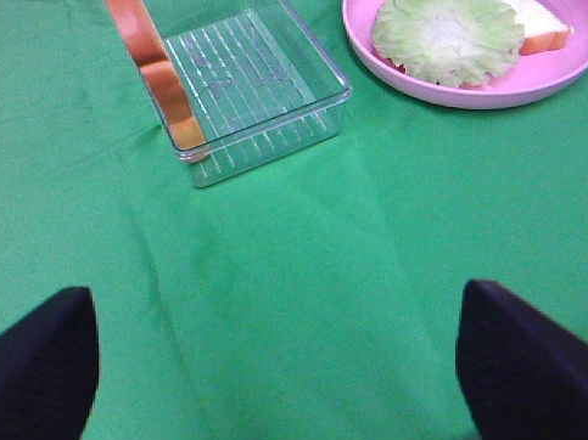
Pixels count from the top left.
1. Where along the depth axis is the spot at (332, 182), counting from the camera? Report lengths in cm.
Somewhere near 43.3 centimeters.
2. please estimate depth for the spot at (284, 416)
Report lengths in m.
It's 0.349 meters away.
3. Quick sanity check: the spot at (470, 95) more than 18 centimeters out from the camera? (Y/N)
Y
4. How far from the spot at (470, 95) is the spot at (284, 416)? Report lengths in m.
I'd say 0.258 meters.
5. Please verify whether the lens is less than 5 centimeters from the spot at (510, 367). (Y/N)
N
